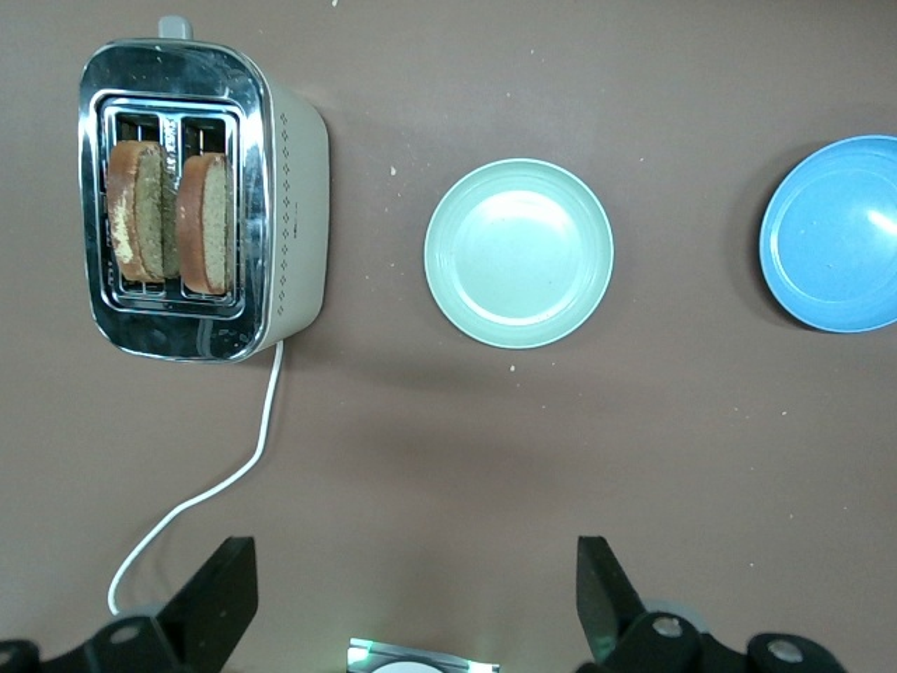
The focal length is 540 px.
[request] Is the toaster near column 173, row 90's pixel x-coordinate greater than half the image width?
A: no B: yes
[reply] A: no
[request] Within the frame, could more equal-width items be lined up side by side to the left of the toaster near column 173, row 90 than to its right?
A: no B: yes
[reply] A: no
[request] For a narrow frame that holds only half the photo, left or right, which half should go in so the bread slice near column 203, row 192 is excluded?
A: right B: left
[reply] A: right
